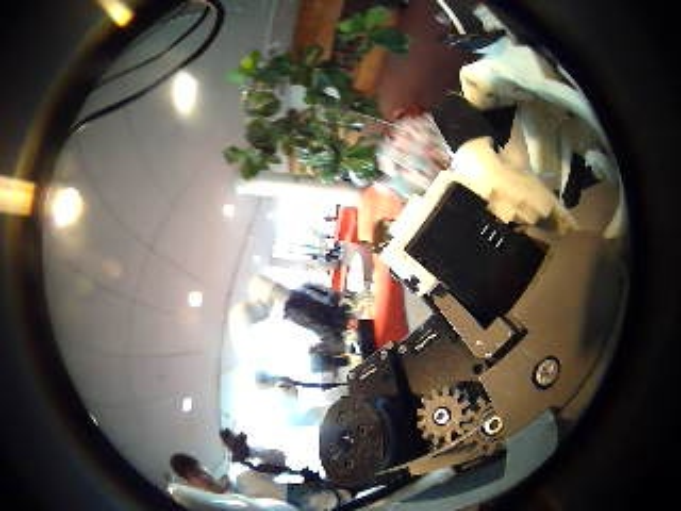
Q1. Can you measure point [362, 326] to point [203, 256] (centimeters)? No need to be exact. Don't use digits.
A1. Two hundred forty-nine centimetres.

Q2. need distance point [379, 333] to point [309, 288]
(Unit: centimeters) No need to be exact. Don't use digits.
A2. One hundred one centimetres.

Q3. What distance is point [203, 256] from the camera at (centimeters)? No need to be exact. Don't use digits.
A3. Two hundred six centimetres.

